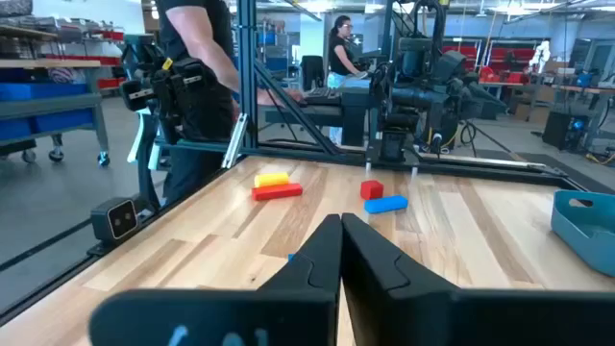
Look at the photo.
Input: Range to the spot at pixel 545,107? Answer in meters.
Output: 4.252
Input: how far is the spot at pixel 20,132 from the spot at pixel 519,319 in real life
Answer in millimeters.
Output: 3071
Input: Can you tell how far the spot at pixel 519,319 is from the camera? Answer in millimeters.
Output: 35
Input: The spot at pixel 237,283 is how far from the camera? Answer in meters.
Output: 0.356
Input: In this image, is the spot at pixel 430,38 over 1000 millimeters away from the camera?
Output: no
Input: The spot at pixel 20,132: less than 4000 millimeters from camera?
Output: yes
